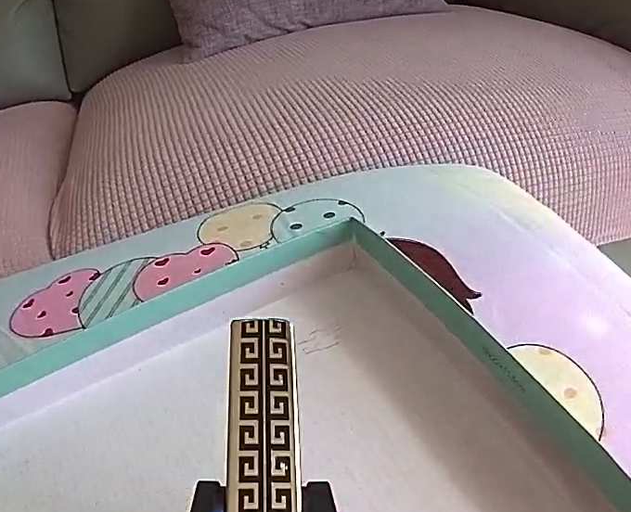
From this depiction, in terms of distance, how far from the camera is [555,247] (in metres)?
0.322

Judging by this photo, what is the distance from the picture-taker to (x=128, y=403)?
246mm

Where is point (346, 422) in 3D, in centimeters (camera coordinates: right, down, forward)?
(1.3, 6.7, 22.6)

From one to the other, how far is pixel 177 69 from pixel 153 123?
197 millimetres

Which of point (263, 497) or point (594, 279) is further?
point (594, 279)

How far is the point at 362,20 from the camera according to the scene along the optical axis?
789 millimetres

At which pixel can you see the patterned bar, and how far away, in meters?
[264, 437], 0.114 meters

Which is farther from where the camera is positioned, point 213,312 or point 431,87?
point 431,87

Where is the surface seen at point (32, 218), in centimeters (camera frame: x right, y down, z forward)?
(-26.4, -4.3, 49.4)

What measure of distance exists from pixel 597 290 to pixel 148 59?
73.9 centimetres

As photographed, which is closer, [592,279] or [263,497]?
[263,497]

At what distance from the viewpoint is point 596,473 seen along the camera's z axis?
175 mm

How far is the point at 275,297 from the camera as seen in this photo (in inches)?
11.30

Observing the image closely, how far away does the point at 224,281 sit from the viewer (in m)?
0.272

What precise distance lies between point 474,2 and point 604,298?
2.769 ft

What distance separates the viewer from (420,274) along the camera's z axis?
0.253 m

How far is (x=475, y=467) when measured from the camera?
0.661 ft

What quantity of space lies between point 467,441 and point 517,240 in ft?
0.509
